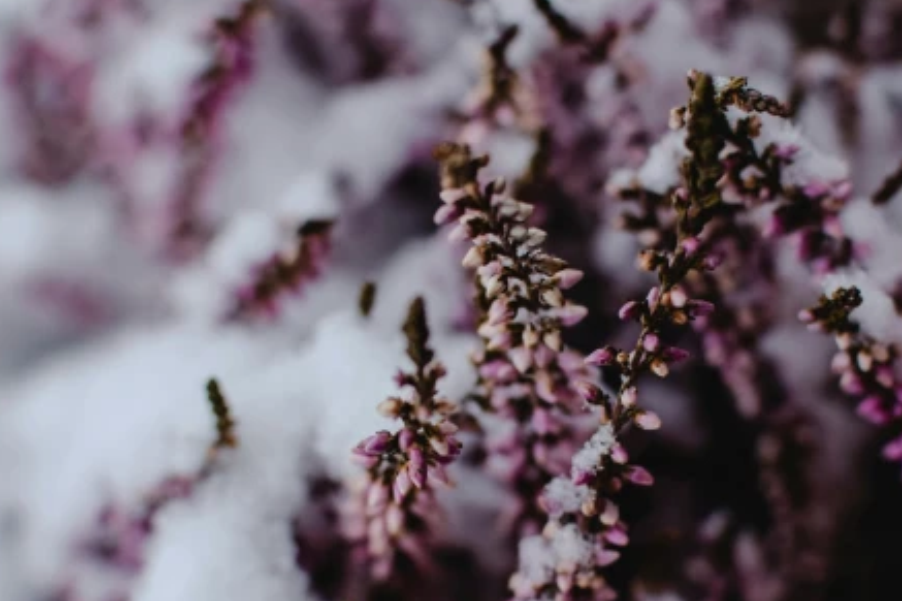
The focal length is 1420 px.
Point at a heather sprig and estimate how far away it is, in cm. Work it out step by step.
Location: (514, 325)
Edge pixels: (461, 143), (535, 511)
Apparent size = √((535 - 461)² + (511 - 143)²) = 375 px
Physical size ≈ 5.0 cm
Depth = focal length × physical size / apparent size = 1420 × 5.0 / 375 = 18.9 cm
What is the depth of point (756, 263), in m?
0.246
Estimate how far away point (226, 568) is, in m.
0.225
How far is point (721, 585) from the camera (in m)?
0.257
